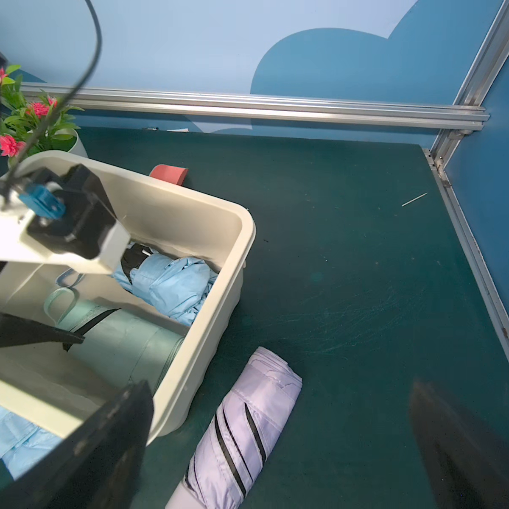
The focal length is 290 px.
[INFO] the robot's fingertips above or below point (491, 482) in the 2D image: above
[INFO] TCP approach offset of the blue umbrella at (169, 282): 22.5 centimetres
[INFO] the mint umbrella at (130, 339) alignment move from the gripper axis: 17.5 centimetres left, 15.3 centimetres down
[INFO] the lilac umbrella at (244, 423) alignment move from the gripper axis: 3.7 centimetres left, 18.7 centimetres down
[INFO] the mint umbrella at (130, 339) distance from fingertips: 29.7 centimetres
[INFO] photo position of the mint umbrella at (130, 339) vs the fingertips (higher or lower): higher
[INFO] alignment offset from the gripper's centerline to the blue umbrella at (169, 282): 13.5 centimetres left, 10.5 centimetres down
